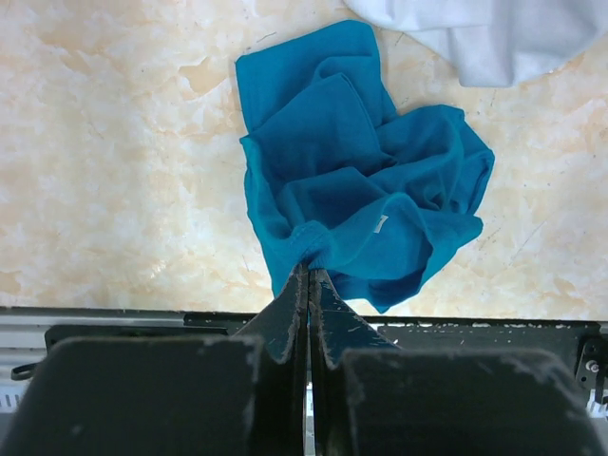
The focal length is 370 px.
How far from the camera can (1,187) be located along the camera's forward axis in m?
0.367

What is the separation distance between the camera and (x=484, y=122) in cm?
36.1

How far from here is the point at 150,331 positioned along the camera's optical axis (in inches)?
16.20

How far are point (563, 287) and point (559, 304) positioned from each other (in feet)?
0.070

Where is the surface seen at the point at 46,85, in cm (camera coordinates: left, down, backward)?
(24.4, -13.3, -34.1)

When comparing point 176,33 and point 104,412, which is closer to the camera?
point 104,412

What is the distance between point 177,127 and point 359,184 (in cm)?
18.8

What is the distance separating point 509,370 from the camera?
0.032 meters

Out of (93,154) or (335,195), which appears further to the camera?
(93,154)

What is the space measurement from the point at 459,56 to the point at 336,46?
105 mm

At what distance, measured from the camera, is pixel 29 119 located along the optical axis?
0.349 meters

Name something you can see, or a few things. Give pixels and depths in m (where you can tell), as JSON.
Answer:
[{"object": "small white label", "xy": [380, 225]}, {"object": "pale marbled table", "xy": [115, 142], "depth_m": 0.357}]

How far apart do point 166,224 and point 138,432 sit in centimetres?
37.7

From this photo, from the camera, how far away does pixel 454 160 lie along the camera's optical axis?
322mm

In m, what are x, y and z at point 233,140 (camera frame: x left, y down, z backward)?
(0.073, -0.086, -0.360)

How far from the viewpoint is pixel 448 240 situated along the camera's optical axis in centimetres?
28.9

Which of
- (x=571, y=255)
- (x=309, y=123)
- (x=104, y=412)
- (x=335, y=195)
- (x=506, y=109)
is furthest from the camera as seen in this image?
(x=571, y=255)

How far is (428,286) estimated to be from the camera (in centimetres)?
41.0
